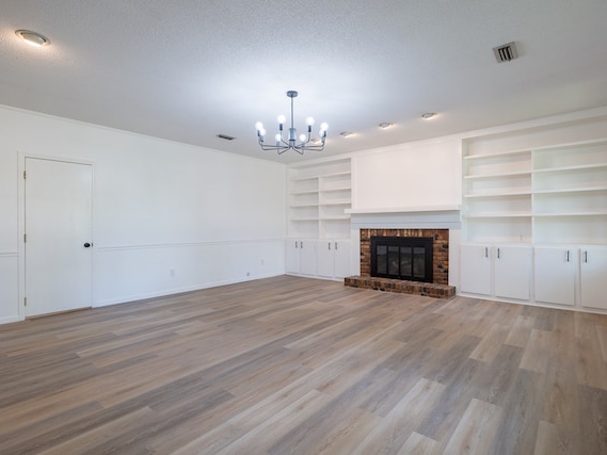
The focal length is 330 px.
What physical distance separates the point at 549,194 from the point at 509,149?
0.93 m

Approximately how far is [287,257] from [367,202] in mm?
2481

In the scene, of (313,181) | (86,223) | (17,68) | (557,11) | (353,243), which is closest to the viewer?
(557,11)

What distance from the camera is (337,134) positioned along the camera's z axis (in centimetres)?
546

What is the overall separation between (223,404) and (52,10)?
9.73 ft

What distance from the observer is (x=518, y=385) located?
2.45 m

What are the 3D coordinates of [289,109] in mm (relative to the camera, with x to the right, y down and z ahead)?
(-174, -1510, 4207)

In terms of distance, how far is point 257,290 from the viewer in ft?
19.9

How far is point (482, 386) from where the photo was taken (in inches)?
95.9

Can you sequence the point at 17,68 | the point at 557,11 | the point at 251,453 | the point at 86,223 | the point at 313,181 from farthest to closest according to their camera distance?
1. the point at 313,181
2. the point at 86,223
3. the point at 17,68
4. the point at 557,11
5. the point at 251,453

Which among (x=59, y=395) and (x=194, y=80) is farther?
(x=194, y=80)

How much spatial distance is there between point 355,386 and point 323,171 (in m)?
5.87

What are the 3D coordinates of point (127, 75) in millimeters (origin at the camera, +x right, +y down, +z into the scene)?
(-1738, -1509, 3292)

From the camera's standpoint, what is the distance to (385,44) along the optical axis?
2712 mm

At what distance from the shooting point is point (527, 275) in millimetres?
4741

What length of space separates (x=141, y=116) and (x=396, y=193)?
4.44 meters

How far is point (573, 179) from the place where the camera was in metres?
4.76

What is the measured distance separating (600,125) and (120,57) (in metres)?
5.97

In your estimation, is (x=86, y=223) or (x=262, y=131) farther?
(x=86, y=223)

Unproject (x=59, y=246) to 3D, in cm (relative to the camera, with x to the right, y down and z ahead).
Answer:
(-340, 27, 466)

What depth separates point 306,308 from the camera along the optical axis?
15.5 ft

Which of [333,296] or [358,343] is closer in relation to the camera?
[358,343]

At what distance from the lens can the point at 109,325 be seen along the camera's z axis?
408 centimetres
